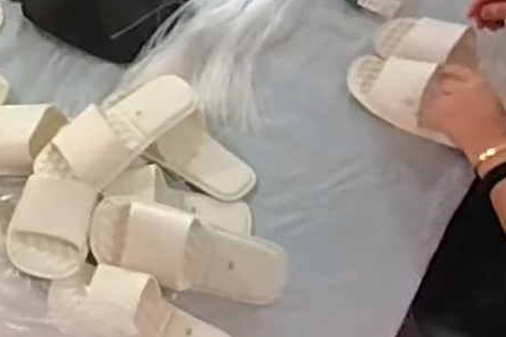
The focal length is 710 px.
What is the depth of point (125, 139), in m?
0.898
